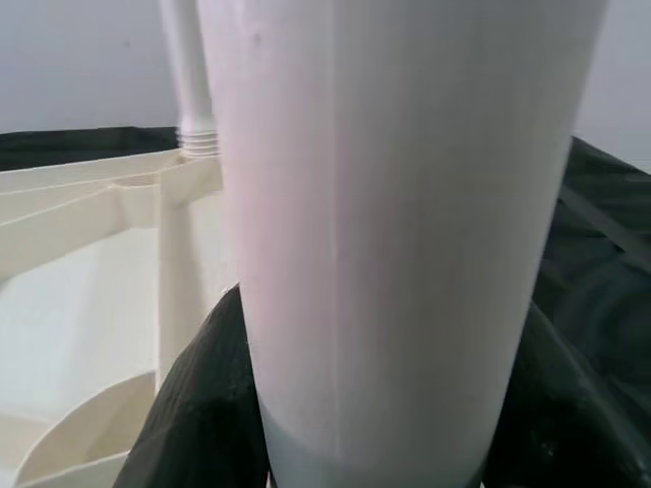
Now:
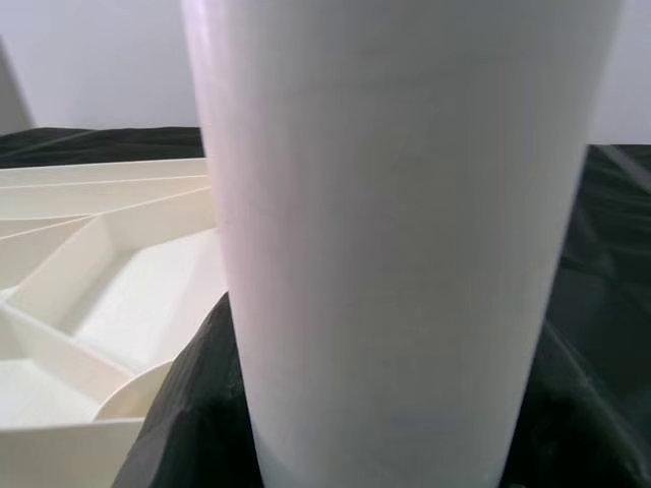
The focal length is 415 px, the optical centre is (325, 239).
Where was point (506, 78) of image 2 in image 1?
out of view
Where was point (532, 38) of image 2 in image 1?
out of view
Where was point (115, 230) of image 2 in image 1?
out of view
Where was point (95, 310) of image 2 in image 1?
out of view
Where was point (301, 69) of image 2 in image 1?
out of view
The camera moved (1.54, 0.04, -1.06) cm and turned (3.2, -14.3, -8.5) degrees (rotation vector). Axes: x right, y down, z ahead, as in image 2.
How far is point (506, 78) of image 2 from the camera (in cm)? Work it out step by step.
Same point in image 1: out of view, so can't triangulate
Depth: about 4.5 cm
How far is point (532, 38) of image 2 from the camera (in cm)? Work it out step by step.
Same point in image 1: out of view, so can't triangulate
Depth: about 4.3 cm
